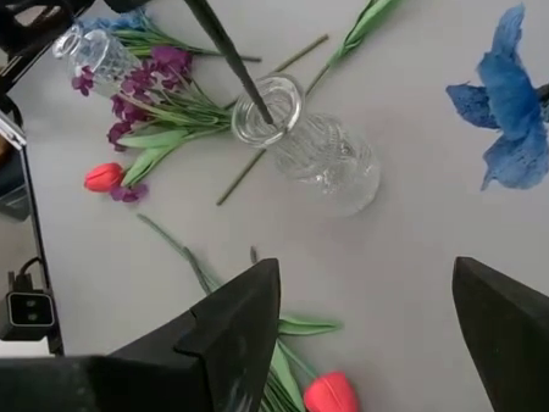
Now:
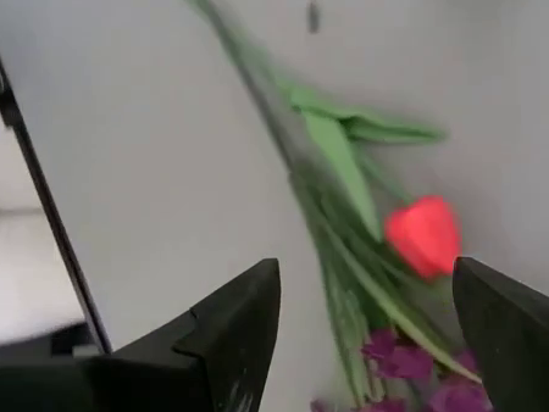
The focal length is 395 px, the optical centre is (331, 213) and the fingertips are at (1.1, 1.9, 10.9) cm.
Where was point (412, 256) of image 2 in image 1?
out of view
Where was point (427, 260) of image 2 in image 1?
out of view
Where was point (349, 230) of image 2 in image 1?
[280, 406]
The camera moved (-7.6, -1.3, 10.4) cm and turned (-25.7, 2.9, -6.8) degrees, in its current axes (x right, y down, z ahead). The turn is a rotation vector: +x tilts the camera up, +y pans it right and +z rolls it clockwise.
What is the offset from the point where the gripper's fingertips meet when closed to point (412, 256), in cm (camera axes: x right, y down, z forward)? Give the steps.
In image 1: out of view, so can't triangulate
Depth by eye: about 20.9 cm
Right of the camera = (x - centre x) * depth / focal length = (412 - 331) * 20.9 / 395 = 4.3 cm
Down from the camera = (y - centre y) * depth / focal length = (256 - 213) * 20.9 / 395 = 2.3 cm
From the fingertips = (right, down, depth) - fingertips = (4.3, 2.3, 20.9) - (1.1, 1.9, 10.9) = (3.2, 0.4, 10.0) cm
Would the fingertips close on that exact spot? no
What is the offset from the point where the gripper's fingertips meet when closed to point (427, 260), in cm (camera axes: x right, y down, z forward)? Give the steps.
In image 1: out of view, so can't triangulate
Depth by eye: about 20.4 cm
Right of the camera = (x - centre x) * depth / focal length = (427 - 331) * 20.4 / 395 = 5.0 cm
Down from the camera = (y - centre y) * depth / focal length = (260 - 213) * 20.4 / 395 = 2.4 cm
From the fingertips = (right, down, depth) - fingertips = (5.0, 2.4, 20.4) - (1.1, 1.9, 10.9) = (3.9, 0.5, 9.5) cm
Would the fingertips close on that exact spot? no
